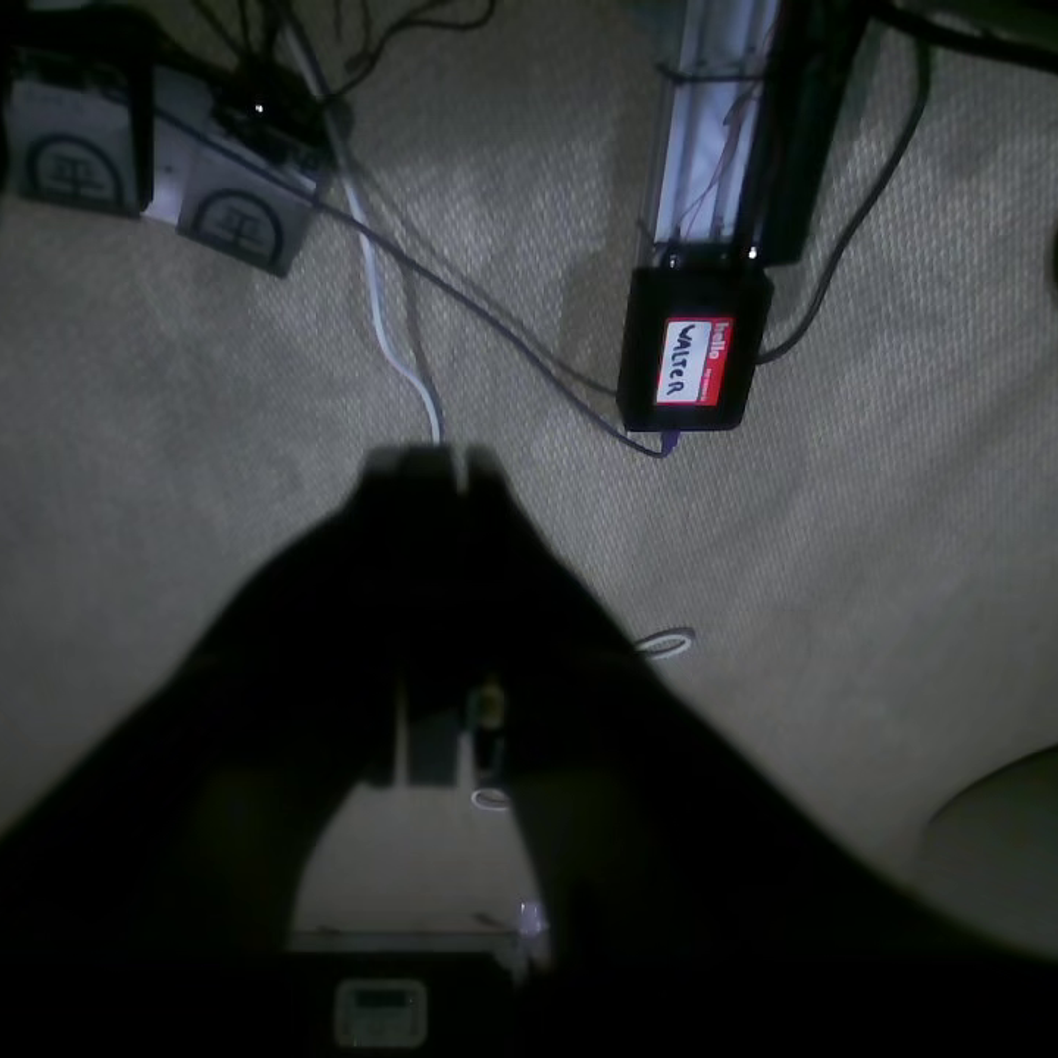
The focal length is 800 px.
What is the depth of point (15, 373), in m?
0.726
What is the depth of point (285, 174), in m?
0.604
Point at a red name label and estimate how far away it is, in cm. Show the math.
Location: (694, 357)
Opposite edges: (686, 406), (700, 319)
Size in pixels = √((700 - 686)² + (406 - 319)²) = 88 px
True size ≈ 6.8 cm
Depth = focal length · true size / size in pixels = 800 · 6.8 / 88 = 61.8 cm
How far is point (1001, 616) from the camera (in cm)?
86.4
